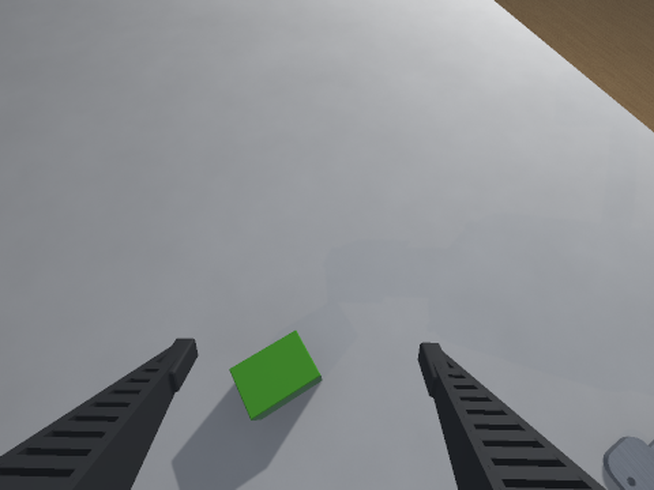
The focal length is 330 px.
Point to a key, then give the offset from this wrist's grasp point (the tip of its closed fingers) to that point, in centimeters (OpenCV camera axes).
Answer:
[646,458], offset (16.9, 6.7, 3.4)

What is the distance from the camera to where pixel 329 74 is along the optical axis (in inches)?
12.39

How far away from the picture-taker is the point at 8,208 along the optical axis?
24.6cm

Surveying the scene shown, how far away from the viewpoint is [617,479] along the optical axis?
0.518 ft

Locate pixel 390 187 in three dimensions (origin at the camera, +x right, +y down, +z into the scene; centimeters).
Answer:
(5.0, -4.4, 24.9)

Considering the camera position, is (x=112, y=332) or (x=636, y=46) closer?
(x=112, y=332)

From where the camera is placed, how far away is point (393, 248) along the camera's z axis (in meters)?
0.224

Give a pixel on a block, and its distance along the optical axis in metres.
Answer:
(275, 376), 0.163 metres

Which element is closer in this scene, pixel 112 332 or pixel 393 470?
pixel 393 470

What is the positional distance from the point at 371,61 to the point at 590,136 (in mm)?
206

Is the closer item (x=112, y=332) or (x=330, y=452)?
(x=330, y=452)

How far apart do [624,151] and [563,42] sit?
1.772m

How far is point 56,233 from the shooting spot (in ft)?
0.772

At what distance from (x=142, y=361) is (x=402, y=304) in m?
0.160

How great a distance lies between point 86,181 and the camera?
257 millimetres

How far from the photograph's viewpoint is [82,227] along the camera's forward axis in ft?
0.778

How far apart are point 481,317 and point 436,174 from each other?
114 mm

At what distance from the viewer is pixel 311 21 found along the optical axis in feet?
1.175

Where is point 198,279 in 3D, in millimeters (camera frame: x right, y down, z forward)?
(-84, 23, 216)
